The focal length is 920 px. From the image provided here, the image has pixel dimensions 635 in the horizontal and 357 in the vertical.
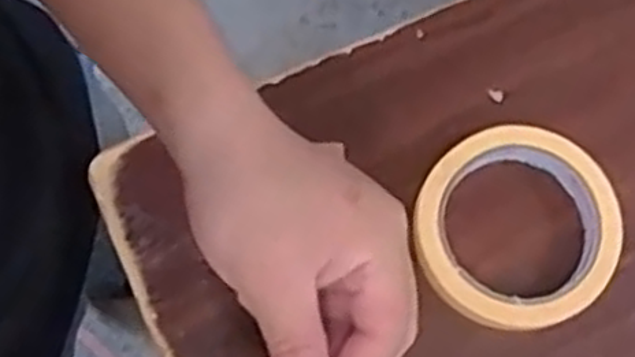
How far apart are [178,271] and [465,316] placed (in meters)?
0.15

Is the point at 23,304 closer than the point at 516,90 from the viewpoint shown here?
Yes

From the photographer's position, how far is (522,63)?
506 mm

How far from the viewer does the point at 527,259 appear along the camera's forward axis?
0.49 metres

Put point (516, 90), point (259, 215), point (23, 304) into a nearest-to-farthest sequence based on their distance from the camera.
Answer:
point (259, 215) → point (23, 304) → point (516, 90)

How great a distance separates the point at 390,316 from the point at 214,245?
6.9 cm

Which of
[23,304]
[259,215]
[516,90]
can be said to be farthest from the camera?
[516,90]

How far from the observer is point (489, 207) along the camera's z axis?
49.3 cm

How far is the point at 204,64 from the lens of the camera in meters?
0.34

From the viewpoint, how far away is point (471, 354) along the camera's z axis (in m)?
0.46

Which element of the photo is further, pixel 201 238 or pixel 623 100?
pixel 623 100

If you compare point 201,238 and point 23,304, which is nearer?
point 201,238

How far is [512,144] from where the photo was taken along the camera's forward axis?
1.556 feet

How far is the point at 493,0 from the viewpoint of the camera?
518mm

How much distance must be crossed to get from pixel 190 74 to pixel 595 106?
0.26 metres

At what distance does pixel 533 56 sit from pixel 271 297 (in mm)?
247

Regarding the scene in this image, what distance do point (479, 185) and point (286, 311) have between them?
196 mm

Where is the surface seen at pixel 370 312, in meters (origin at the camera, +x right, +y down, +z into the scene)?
(0.019, 0.048, 0.331)

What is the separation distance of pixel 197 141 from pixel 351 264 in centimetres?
7.1

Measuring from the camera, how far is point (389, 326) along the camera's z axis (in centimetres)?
33.1

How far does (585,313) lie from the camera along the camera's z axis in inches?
18.41

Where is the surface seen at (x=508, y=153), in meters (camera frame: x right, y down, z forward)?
(0.099, -0.013, 0.481)

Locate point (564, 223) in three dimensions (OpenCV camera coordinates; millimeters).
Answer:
(131, 24, 493)
